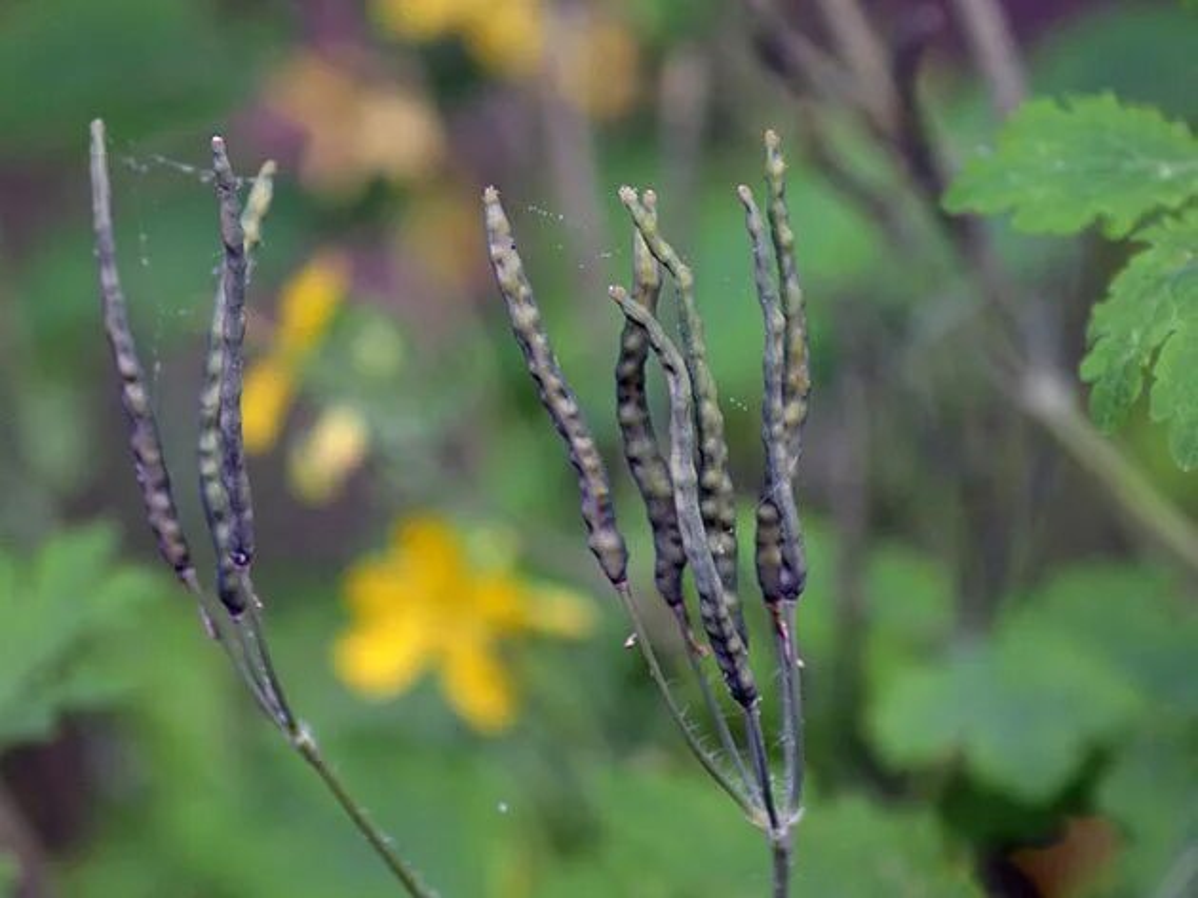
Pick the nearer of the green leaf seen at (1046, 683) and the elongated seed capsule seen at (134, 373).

The elongated seed capsule sits closer.

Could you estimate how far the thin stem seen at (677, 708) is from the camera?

22.7 centimeters from the camera.

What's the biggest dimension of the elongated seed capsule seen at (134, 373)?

3.5 centimeters or so.

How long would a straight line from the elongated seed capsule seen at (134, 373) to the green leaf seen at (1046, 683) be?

14.4 centimeters or so.

